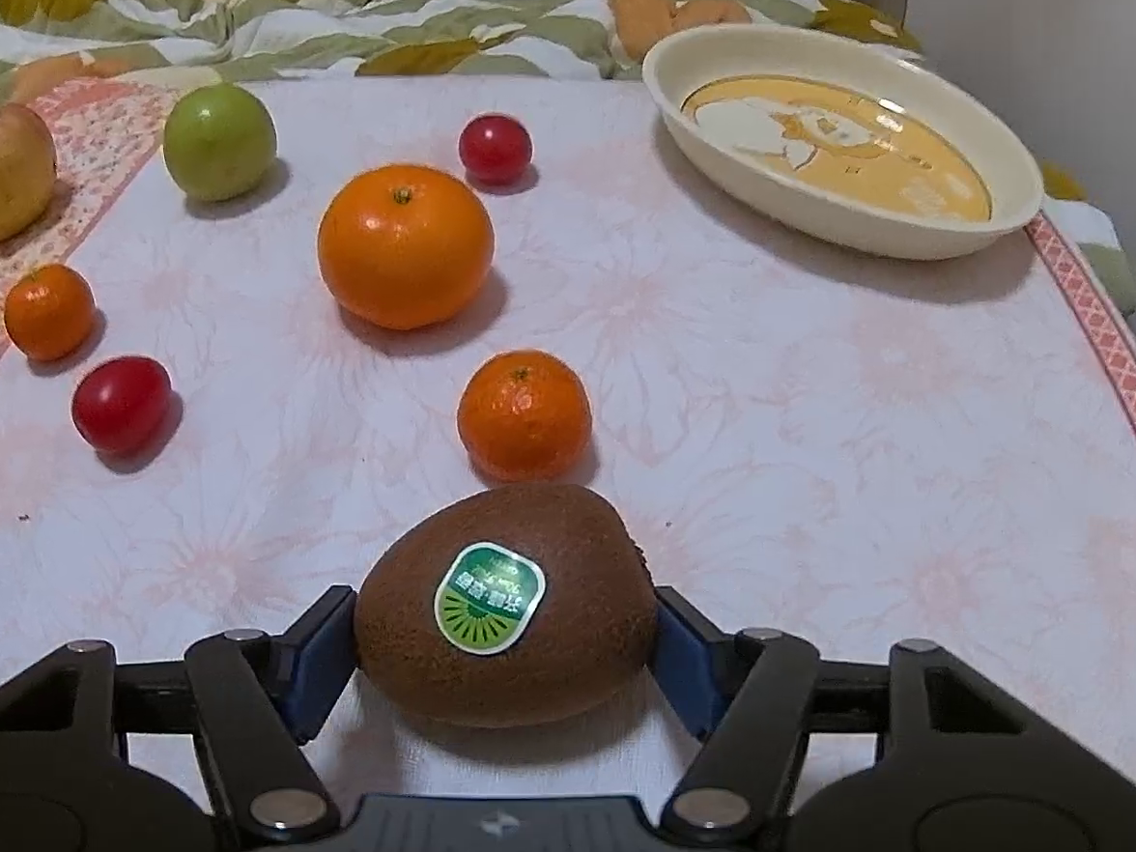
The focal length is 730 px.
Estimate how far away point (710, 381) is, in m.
0.224
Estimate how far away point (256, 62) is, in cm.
78.9
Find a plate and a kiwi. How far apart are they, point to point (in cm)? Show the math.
Plate: at (827, 133), depth: about 32.0 cm
Kiwi: at (478, 635), depth: about 11.8 cm
Offset across the image: about 25.3 cm
Depth offset = 32.0 - 11.8 = 20.2 cm
Distance = sqrt(offset across the image^2 + depth offset^2) = sqrt(25.3^2 + 20.2^2) = 32.4 cm
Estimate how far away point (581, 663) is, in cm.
11.9
